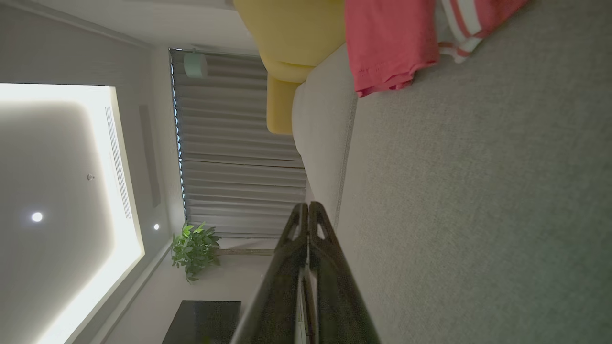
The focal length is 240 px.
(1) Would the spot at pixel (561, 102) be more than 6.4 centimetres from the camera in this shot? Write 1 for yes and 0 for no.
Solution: 1
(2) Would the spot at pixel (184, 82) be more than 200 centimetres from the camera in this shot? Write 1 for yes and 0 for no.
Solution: 1
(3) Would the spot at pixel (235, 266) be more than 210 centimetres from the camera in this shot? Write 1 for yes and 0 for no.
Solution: 1
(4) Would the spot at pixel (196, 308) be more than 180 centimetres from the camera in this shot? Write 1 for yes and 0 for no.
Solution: 1
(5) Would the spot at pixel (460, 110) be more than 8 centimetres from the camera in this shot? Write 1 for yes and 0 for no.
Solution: 1
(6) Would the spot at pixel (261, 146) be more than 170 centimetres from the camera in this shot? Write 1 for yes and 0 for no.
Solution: 1
